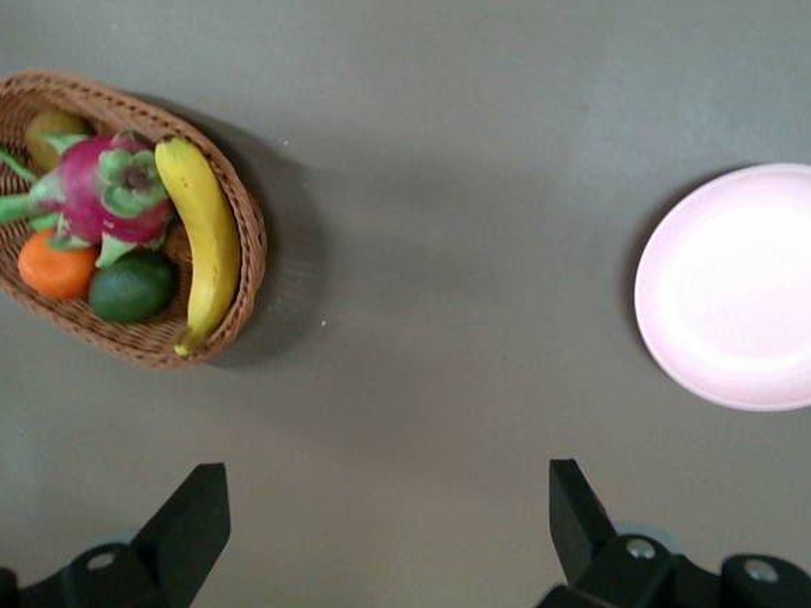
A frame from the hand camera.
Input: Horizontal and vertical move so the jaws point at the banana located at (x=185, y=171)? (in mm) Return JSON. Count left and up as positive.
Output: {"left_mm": 179, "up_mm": 108}
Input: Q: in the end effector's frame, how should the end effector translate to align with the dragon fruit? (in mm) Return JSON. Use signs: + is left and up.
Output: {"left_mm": 246, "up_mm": 87}
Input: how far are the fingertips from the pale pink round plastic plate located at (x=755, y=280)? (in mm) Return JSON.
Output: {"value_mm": 393}
